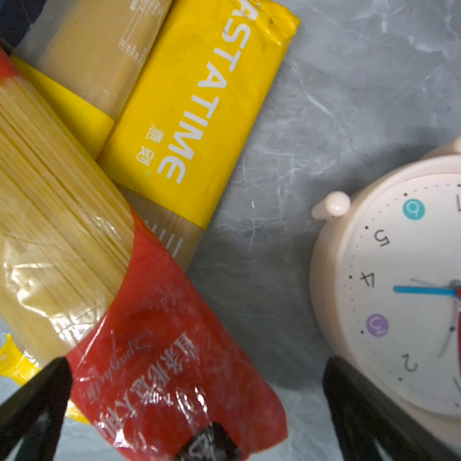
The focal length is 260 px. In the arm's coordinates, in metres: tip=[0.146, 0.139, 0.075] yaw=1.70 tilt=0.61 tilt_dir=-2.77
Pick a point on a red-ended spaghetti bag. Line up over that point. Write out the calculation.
Red-ended spaghetti bag: pixel (33, 208)
Where the gripper would land: (199, 347)
Offset right in the image ≈ -0.073 m
Offset up in the image ≈ 0.059 m
Image right, in the arm's axes = (cos(yaw), sin(yaw)) = (cos(1.70), sin(1.70)) = (-0.129, 0.992)
Image up, in the arm's axes = (-sin(yaw), cos(yaw)) = (-0.992, -0.129)
Move = offset right × image right + offset up × image up = -0.073 × (-0.129, 0.992) + 0.059 × (-0.992, -0.129) = (-0.049, -0.080) m
New position = tip + move = (0.146, 0.139) + (-0.049, -0.080) = (0.097, 0.059) m
Distance to move = √((-0.049)² + (-0.080)²) = 0.094 m
Lined up already (within 0.02 m)? 0.094 ≥ 0.02, so no
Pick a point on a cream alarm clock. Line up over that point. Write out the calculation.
Cream alarm clock: pixel (449, 287)
Where the gripper would land: (199, 347)
Offset right in the image ≈ 0.118 m
Offset up in the image ≈ 0.024 m
Image right, in the arm's axes = (cos(yaw), sin(yaw)) = (cos(1.70), sin(1.70)) = (-0.129, 0.992)
Image up, in the arm's axes = (-sin(yaw), cos(yaw)) = (-0.992, -0.129)
Move = offset right × image right + offset up × image up = 0.118 × (-0.129, 0.992) + 0.024 × (-0.992, -0.129) = (-0.039, 0.114) m
New position = tip + move = (0.146, 0.139) + (-0.039, 0.114) = (0.107, 0.253) m
Distance to move = √((-0.039)² + 0.114²) = 0.120 m
Lined up already (within 0.02 m)? 0.120 ≥ 0.02, so no
